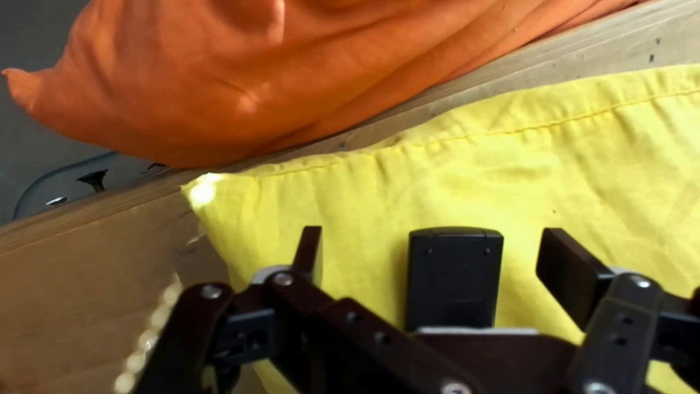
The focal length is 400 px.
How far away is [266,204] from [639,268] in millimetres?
227

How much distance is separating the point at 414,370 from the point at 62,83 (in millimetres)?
291

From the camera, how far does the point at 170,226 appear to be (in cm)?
32.9

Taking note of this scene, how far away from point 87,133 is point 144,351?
202mm

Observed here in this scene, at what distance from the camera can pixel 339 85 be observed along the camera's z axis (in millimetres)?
240

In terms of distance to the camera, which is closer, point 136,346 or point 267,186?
point 267,186

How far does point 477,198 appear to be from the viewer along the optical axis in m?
0.26

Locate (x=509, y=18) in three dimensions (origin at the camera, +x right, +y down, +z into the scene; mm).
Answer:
(104, -119, 266)

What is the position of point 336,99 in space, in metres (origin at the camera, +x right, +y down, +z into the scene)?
(-0.011, -0.062, 0.252)

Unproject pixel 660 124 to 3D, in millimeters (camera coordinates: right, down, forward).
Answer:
(207, -50, 270)

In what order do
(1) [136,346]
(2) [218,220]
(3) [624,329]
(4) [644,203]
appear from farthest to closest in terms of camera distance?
(1) [136,346] > (4) [644,203] > (2) [218,220] > (3) [624,329]

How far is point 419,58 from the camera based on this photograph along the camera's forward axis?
0.26 meters

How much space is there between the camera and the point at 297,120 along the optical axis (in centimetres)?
26.0

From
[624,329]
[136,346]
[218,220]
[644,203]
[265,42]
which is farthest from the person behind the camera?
[136,346]

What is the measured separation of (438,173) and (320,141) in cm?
10.0

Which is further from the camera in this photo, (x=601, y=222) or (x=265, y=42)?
(x=601, y=222)

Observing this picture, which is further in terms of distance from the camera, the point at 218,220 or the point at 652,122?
the point at 652,122

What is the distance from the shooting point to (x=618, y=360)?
0.08m

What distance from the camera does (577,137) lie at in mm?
278

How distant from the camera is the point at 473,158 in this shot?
0.26 meters

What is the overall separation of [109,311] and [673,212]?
1.423ft

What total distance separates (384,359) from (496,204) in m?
0.21

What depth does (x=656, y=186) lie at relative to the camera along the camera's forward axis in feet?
0.85
